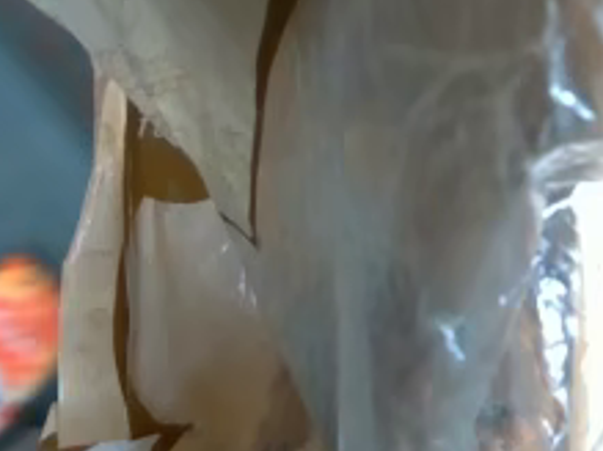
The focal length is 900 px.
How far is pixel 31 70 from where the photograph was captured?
512 millimetres

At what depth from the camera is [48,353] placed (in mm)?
480

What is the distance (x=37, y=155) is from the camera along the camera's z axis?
1.684 feet

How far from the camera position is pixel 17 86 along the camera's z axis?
1.688ft
